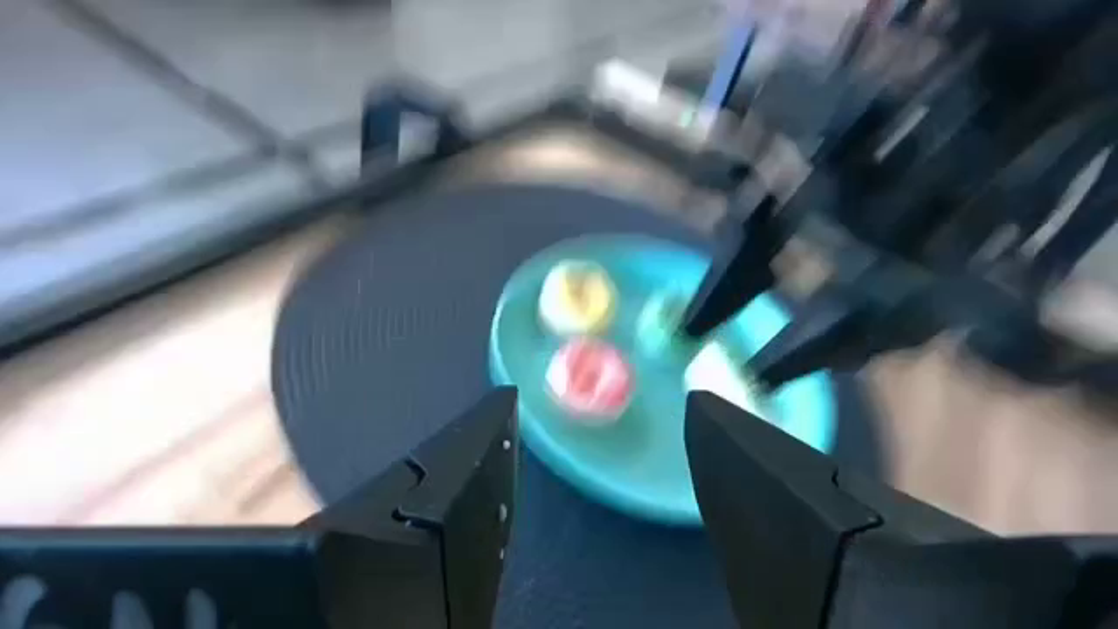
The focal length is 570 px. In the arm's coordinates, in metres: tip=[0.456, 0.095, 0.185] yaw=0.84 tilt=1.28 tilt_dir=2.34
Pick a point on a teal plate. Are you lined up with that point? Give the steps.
Teal plate: at (622, 460)
Spot straight below the gripper: below the image
Gap right in the image ≈ 0.060 m
Gap up in the image ≈ 0.122 m
Image right, in the arm's axes = (cos(yaw), sin(yaw)) = (cos(0.84), sin(0.84)) = (0.667, 0.745)
Image up, in the arm's axes = (-sin(yaw), cos(yaw)) = (-0.745, 0.667)
Move = gap right × image right + gap up × image up = 0.060 × (0.667, 0.745) + 0.122 × (-0.745, 0.667) = (-0.051, 0.126) m
Goal = tip + move = (0.456, 0.095) + (-0.051, 0.126) = (0.405, 0.221) m
Length of the move = √((-0.051)² + 0.126²) = 0.136 m
Lined up (within 0.02 m)? 0.136 ≥ 0.02, so no
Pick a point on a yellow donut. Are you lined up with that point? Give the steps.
Yellow donut: at (580, 294)
Spot straight below the gripper: below the image
Gap right in the image ≈ 0.034 m
Gap up in the image ≈ 0.244 m
Image right, in the arm's axes = (cos(yaw), sin(yaw)) = (cos(0.84), sin(0.84)) = (0.667, 0.745)
Image up, in the arm's axes = (-sin(yaw), cos(yaw)) = (-0.745, 0.667)
Move = gap right × image right + gap up × image up = 0.034 × (0.667, 0.745) + 0.244 × (-0.745, 0.667) = (-0.159, 0.188) m
Goal = tip + move = (0.456, 0.095) + (-0.159, 0.188) = (0.297, 0.283) m
Length of the move = √((-0.159)² + 0.188²) = 0.246 m
Lined up (within 0.02 m)? 0.246 ≥ 0.02, so no
